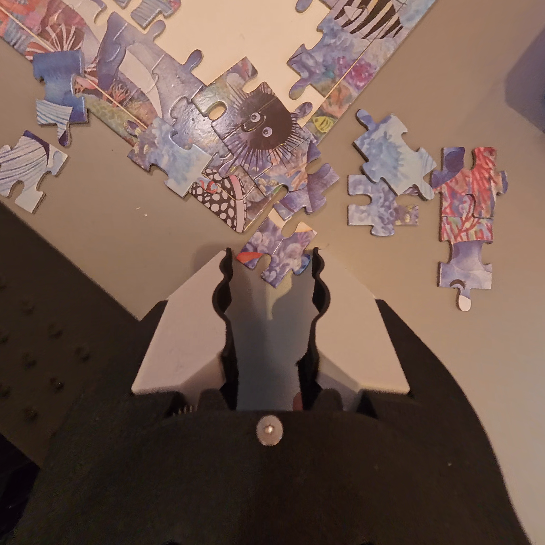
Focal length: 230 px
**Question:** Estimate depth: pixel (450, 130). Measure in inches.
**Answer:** Looks like 6.1 in.

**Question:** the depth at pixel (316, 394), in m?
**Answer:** It's 0.152 m away.

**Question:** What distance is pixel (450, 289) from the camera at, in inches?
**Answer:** About 6.0 in.

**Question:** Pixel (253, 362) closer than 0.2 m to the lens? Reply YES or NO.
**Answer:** YES.

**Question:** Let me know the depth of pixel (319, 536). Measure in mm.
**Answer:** Somewhere near 37 mm.

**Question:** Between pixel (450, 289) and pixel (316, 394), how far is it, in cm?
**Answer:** They're about 11.4 cm apart.

